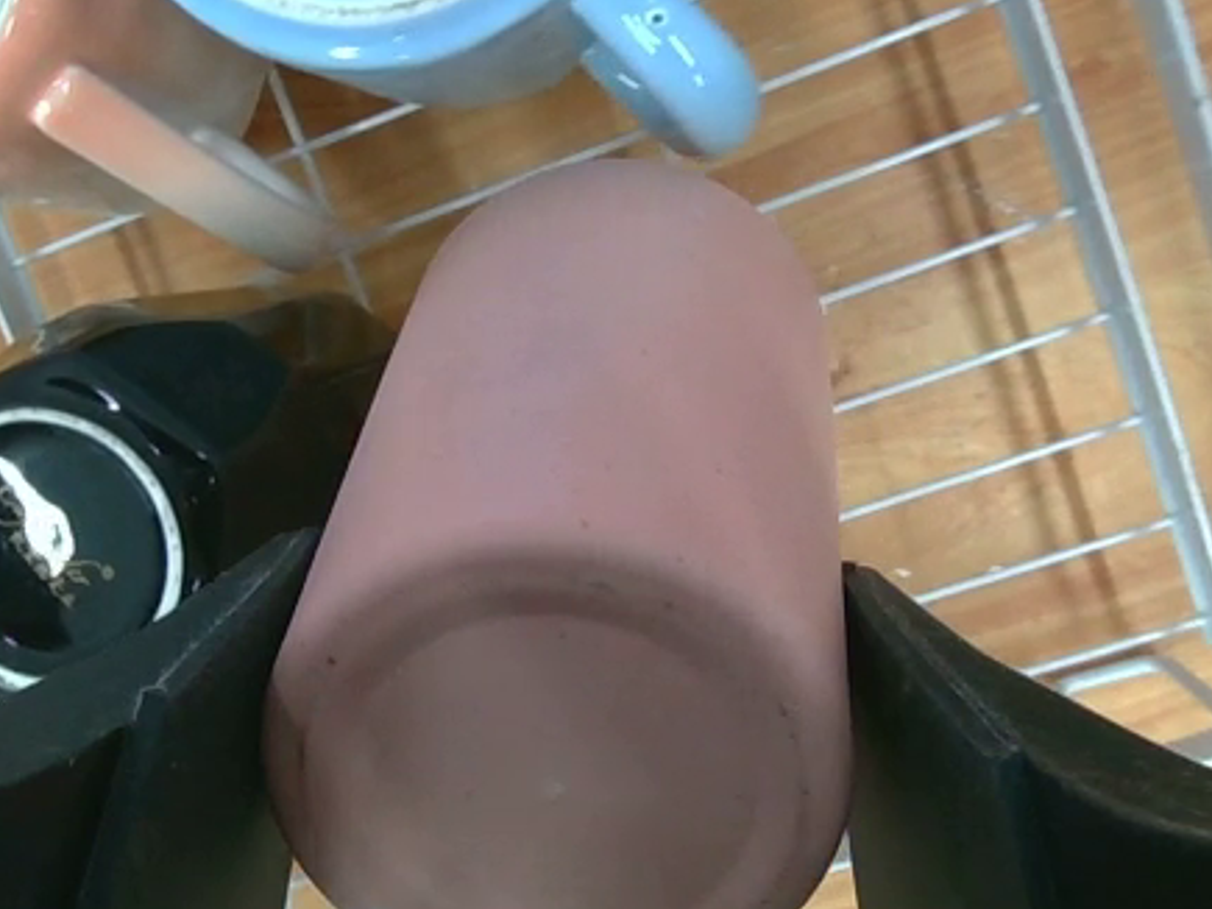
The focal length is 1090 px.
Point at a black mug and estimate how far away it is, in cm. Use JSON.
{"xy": [146, 439], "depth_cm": 16.6}
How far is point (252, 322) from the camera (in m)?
0.208
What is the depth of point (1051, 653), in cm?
31.3
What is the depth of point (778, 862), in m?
0.109
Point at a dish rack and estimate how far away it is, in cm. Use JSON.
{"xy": [1093, 667], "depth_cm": 31.2}
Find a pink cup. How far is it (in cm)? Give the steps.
Position in the image: (561, 715)
Edges: (304, 591), (835, 571)
Apparent size = √((835 - 304)² + (591 - 571)²) = 531 px
True size ≈ 5.6 cm
Distance from the camera = focal length × true size / apparent size = 1090 × 5.6 / 531 = 11.5 cm
